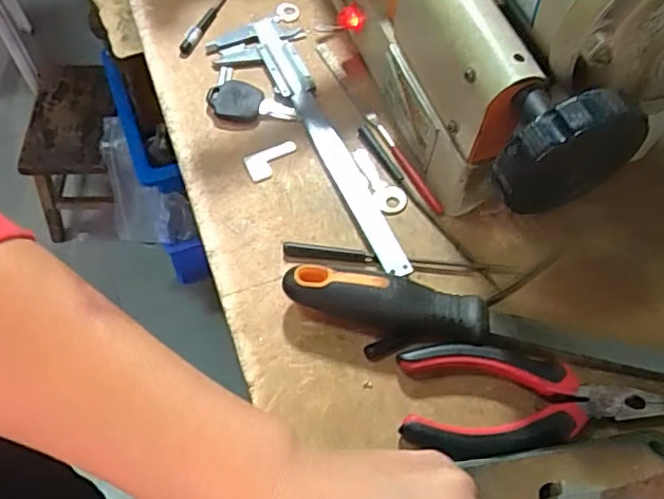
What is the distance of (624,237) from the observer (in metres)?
0.361

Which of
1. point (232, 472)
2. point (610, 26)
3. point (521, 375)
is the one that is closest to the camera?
point (232, 472)

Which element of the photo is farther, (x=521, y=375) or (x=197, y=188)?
(x=197, y=188)

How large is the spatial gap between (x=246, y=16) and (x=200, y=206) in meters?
0.173

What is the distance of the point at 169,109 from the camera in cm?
39.6

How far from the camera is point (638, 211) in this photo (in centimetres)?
36.8

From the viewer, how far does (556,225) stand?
35.8cm

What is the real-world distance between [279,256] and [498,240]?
5.08 inches

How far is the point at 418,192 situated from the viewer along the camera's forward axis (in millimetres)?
368

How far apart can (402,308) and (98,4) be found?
1.729 feet

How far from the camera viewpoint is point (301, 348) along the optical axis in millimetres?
318

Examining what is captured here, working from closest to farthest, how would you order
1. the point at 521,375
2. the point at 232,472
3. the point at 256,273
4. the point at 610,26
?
the point at 232,472
the point at 610,26
the point at 521,375
the point at 256,273

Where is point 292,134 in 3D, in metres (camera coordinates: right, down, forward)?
(-0.026, -0.075, 0.387)

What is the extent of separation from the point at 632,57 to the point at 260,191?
21.2 cm

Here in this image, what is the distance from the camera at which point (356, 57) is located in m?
0.418

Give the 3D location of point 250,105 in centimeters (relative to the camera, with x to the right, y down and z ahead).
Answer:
(-5.4, -9.6, 39.2)

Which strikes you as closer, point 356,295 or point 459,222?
point 356,295

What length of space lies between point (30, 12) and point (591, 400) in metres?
1.768

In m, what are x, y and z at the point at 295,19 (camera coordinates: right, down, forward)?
(-0.027, -0.172, 0.442)

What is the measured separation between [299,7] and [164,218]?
0.710 meters

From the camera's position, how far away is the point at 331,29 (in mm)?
435

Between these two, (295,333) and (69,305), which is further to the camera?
(295,333)

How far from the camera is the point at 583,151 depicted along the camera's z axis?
0.243 metres
